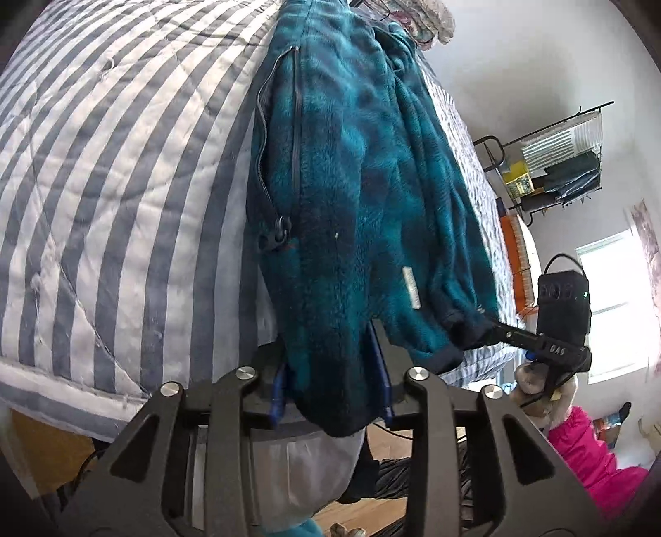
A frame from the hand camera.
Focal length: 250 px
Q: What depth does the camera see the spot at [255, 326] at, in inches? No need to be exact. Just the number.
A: 5
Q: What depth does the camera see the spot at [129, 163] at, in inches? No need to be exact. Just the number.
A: 3
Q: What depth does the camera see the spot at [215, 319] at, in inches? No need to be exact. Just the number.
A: 4
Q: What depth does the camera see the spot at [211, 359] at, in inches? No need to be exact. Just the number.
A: 4
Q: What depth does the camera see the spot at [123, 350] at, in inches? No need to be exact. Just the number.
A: 3
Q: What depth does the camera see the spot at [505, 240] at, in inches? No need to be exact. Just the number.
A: 64
